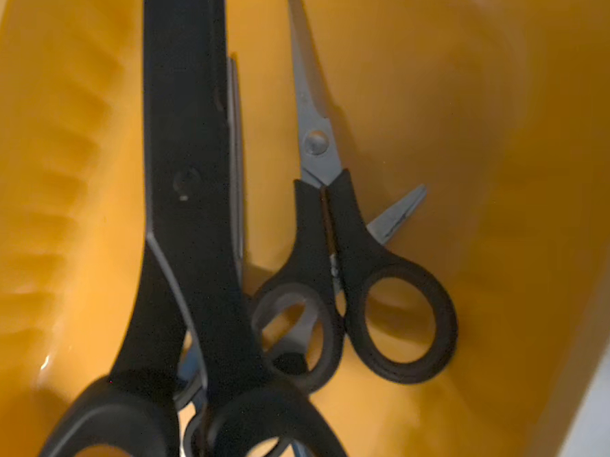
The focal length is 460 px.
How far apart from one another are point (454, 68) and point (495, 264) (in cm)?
6.2

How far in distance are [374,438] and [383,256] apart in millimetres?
61

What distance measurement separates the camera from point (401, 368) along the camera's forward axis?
0.158 meters

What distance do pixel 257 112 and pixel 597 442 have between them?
148 millimetres

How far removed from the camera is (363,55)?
17.5cm

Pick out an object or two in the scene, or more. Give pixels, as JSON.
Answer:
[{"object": "storage box", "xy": [584, 95]}]

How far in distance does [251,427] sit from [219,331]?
1.7cm

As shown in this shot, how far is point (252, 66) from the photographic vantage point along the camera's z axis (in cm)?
17.6

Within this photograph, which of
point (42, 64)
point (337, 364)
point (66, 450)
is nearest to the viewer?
point (66, 450)

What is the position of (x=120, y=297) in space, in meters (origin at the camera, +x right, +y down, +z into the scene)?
(-0.074, 0.026, 0.175)

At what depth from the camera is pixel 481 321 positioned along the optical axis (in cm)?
15.6

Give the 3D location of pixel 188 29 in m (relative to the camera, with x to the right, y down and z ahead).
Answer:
(-0.021, -0.034, 0.081)

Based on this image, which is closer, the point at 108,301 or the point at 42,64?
the point at 42,64

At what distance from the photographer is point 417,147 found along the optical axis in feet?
0.565

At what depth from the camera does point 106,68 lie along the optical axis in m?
0.167

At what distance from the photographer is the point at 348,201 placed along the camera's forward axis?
165 mm

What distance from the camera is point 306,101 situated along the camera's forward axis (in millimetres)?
172

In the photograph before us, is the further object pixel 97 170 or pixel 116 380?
pixel 97 170
